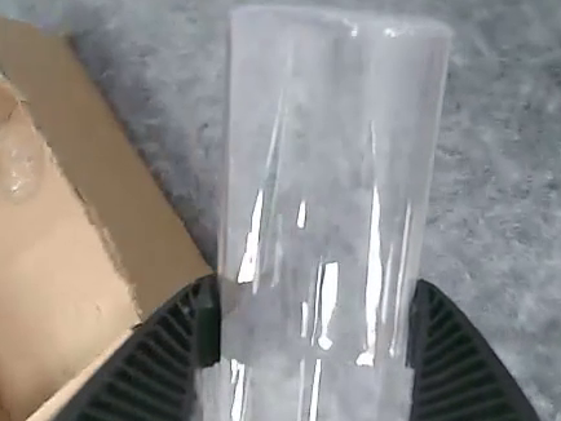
In the real scene, point (499, 40) and point (42, 400) are separated by 10.4 inches, point to point.
The picture puts point (42, 400) at a depth of 11.7 inches.
The z-distance from the camera to point (62, 159) is 8.6 inches.
The picture puts point (138, 98) at a depth of 10.6 inches.
Between point (131, 3) and point (550, 199), the nearer to the camera turns out to be point (550, 199).
The z-distance from the camera to point (499, 40) is 7.3 inches.
Point (138, 98) and point (131, 3) sit about 1.7 inches from each other.
